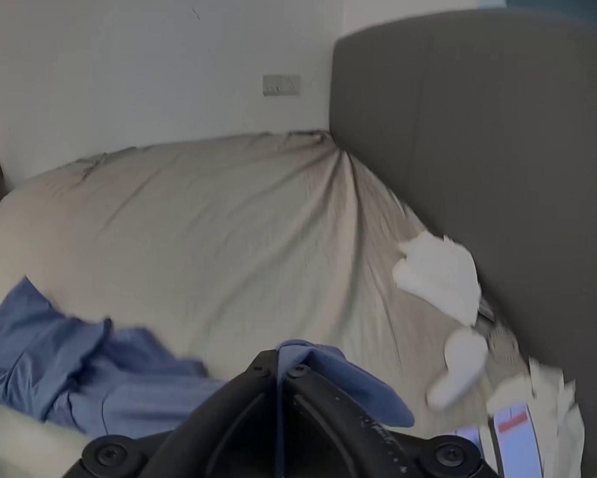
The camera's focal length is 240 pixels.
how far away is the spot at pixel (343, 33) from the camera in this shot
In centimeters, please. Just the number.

88.2

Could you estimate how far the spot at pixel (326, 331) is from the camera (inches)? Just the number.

12.3

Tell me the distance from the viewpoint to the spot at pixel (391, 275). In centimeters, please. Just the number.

40.1

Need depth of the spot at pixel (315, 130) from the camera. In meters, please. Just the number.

1.190

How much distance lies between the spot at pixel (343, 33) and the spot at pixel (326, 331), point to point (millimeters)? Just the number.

1247

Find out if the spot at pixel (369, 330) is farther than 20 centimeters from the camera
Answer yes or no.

Yes

